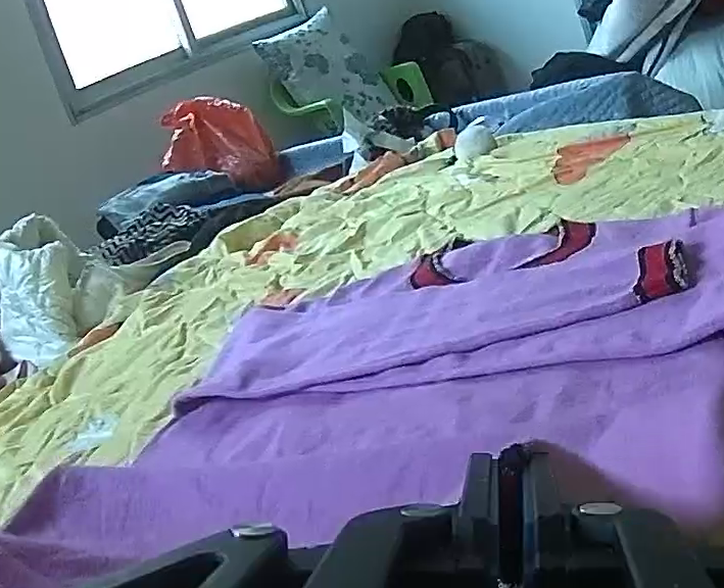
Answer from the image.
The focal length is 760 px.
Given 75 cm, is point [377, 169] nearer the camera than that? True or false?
false
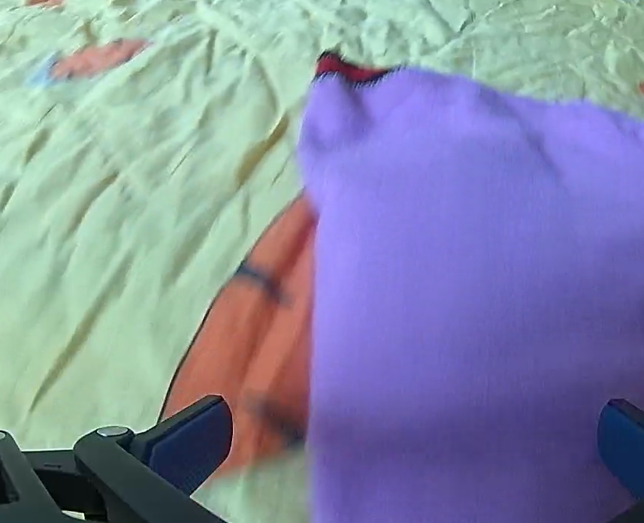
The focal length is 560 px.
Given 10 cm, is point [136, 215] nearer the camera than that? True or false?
false
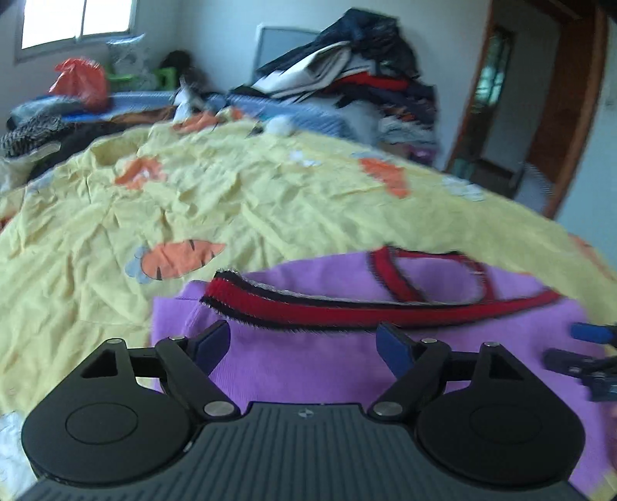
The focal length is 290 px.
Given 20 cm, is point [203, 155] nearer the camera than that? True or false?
false
